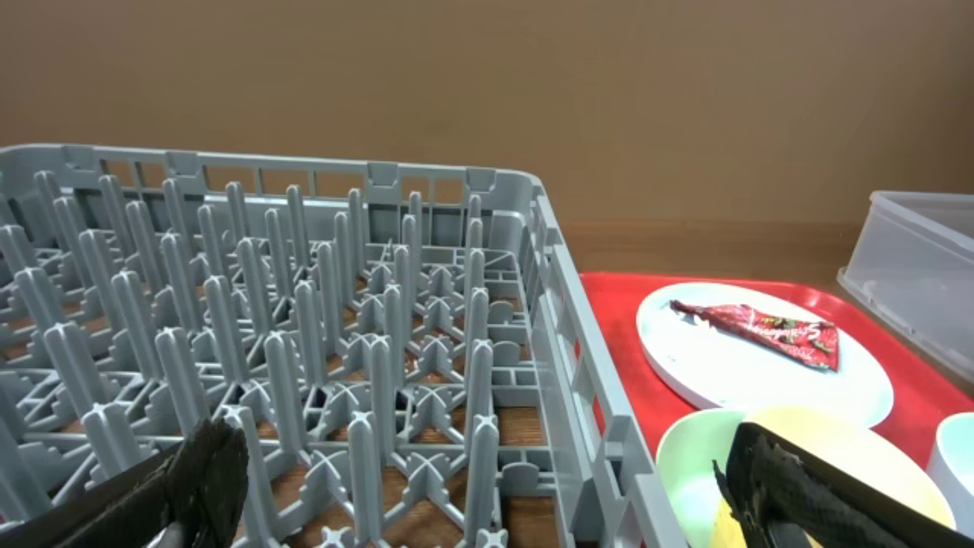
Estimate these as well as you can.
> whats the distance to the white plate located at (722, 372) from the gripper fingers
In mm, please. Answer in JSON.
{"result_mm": 344}
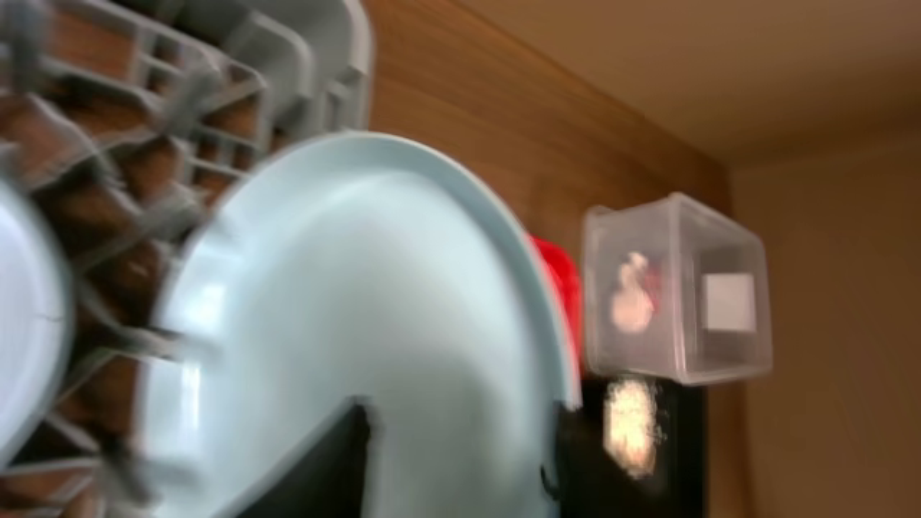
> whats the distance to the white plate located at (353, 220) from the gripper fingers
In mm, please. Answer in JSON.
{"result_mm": 117}
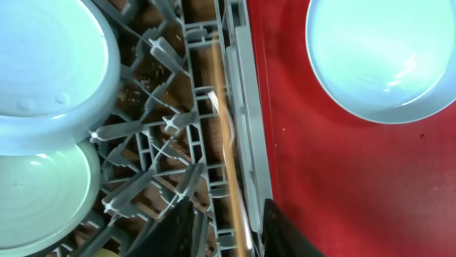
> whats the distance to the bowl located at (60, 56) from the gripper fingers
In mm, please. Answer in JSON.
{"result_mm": 125}
